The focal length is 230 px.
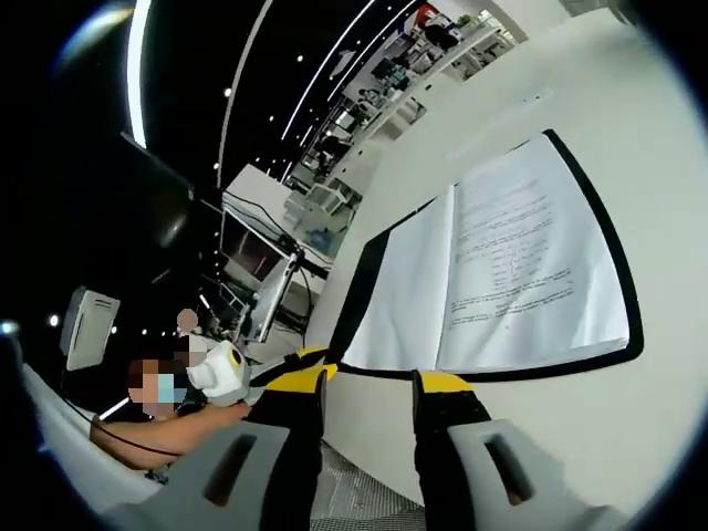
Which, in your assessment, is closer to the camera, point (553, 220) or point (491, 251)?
point (553, 220)

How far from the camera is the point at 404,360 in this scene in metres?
0.262

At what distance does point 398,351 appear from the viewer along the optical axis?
27.9 centimetres

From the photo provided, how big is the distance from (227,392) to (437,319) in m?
0.275

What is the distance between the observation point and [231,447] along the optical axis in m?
0.044

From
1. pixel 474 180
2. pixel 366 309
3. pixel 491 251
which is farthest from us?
pixel 366 309

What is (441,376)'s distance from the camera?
96 mm

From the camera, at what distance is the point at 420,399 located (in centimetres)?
8.0

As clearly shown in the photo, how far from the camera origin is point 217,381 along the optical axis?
0.749 feet

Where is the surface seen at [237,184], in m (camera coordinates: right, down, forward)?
(-2.587, -1.764, 4.045)

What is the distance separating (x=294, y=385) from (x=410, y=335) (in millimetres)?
209

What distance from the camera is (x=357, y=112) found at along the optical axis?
4952 millimetres

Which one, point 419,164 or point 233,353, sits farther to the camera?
point 419,164

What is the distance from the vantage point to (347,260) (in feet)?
2.140

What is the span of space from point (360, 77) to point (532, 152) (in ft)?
20.816

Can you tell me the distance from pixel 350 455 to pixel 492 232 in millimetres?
334

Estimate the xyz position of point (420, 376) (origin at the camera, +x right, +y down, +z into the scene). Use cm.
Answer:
(2.7, 4.9, 9.8)
